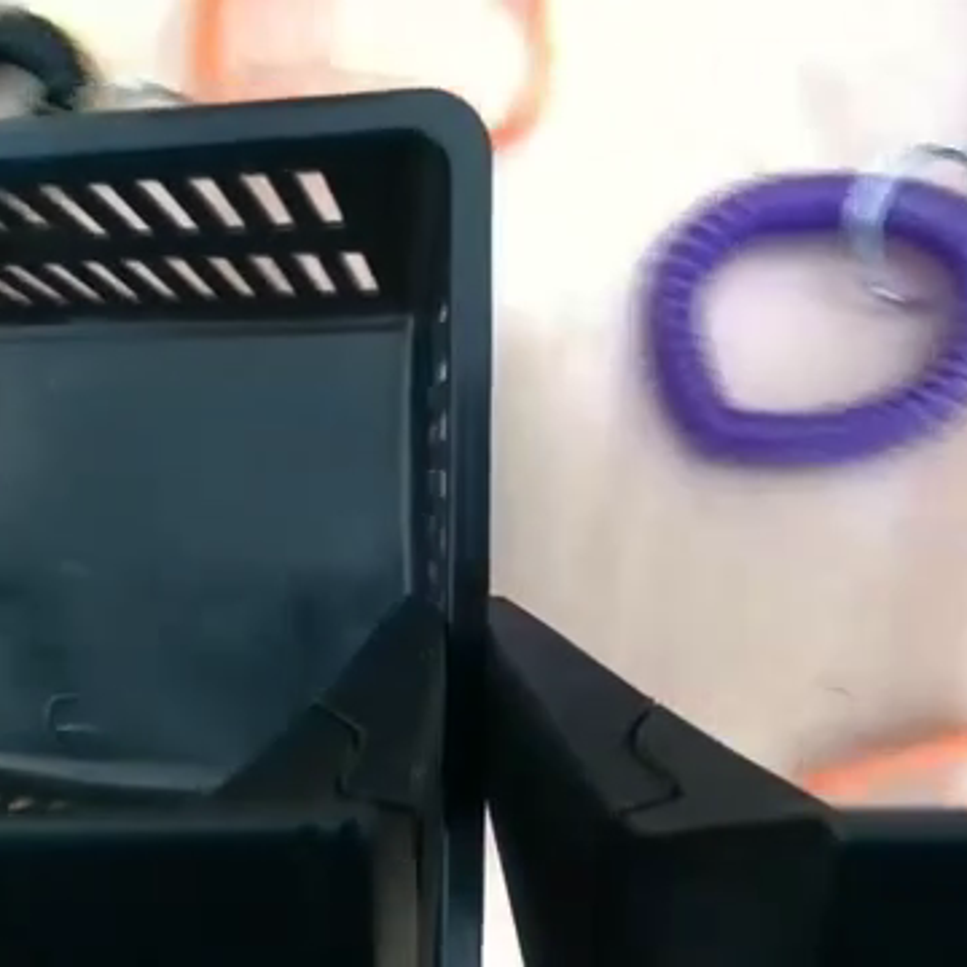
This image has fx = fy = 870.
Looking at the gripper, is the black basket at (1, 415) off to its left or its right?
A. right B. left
B
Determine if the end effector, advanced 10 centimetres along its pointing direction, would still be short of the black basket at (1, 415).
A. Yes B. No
B
